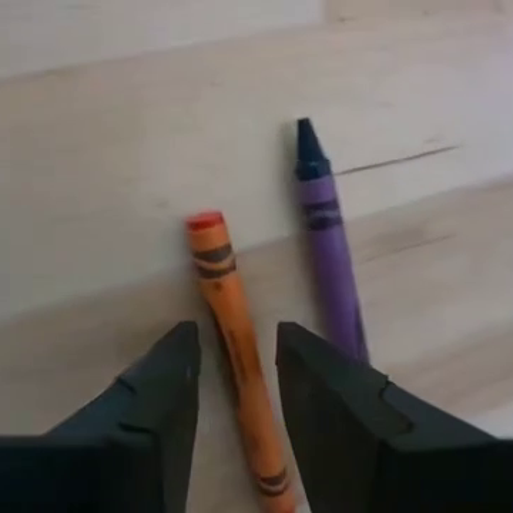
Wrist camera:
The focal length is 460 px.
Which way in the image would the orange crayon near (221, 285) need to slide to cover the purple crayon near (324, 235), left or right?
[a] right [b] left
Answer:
[a]
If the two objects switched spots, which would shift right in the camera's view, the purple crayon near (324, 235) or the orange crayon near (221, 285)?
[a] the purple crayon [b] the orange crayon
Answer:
[b]
